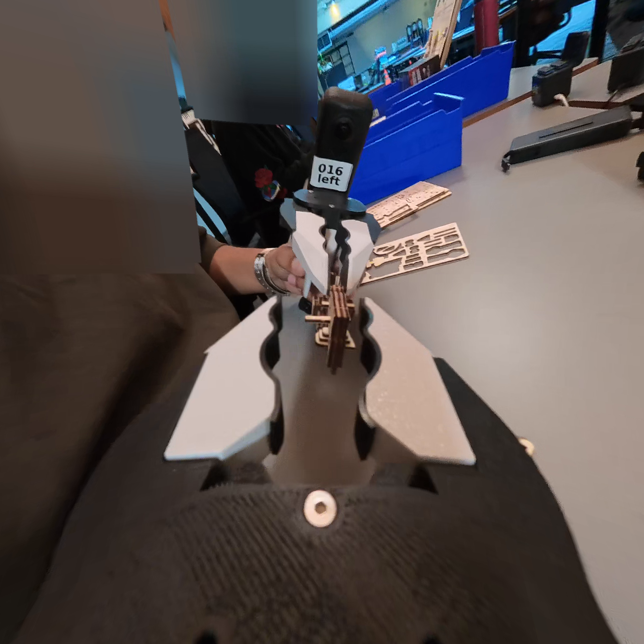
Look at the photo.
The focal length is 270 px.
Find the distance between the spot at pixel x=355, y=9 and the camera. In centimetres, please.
446.0 centimetres
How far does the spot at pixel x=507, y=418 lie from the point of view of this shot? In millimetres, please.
178 millimetres
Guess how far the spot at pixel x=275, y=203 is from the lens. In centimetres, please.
109.1 centimetres
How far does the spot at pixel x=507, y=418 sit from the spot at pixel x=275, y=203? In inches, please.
43.5 inches
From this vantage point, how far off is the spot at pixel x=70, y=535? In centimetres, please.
5.0 centimetres
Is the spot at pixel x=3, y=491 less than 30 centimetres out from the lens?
yep
